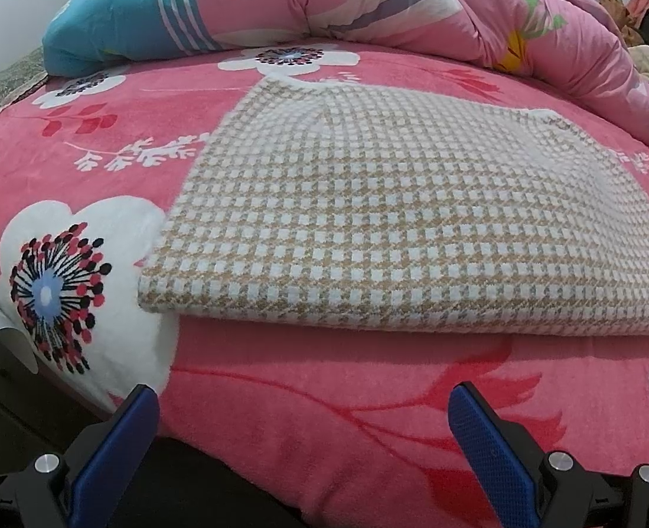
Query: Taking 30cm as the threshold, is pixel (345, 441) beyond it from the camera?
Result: no
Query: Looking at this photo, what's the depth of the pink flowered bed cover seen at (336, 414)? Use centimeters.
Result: The camera is 19.4cm from the pink flowered bed cover seen at (336, 414).
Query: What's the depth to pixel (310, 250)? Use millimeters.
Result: Approximately 212mm.
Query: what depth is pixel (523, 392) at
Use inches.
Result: Close to 7.6in.
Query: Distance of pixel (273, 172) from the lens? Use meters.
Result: Looks like 0.253m.
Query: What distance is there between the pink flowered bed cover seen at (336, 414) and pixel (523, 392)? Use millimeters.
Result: 119mm
